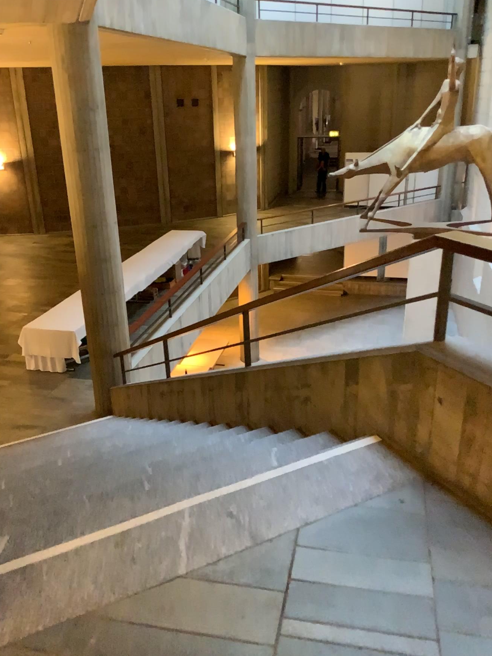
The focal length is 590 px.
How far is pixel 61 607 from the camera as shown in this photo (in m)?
1.86

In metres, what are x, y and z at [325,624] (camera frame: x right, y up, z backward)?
(0.24, -0.88, -1.77)

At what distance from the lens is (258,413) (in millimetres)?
3801

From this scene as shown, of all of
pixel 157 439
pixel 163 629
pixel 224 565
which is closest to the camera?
pixel 163 629

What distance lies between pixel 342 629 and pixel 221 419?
101 inches

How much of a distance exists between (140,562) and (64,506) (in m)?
0.96

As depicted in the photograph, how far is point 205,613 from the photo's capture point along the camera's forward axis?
1.82 m

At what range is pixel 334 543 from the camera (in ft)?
6.91

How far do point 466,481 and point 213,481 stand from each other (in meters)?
1.03

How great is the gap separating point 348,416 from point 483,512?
85 cm

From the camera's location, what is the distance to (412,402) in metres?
2.47

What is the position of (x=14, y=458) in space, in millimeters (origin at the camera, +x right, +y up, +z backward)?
(-1796, -1014, -4622)

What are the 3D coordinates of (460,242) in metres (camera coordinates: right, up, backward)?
(0.80, 0.32, -2.19)

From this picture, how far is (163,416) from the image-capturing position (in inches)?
193

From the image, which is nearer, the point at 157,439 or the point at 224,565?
the point at 224,565

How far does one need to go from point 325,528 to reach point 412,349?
0.79 metres

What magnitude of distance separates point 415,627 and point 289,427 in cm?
176

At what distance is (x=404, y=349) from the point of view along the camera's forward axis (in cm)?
246

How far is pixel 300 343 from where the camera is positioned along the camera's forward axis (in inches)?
136

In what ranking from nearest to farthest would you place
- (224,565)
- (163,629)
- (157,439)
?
(163,629)
(224,565)
(157,439)

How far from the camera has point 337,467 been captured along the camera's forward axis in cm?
251

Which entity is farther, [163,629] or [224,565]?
[224,565]
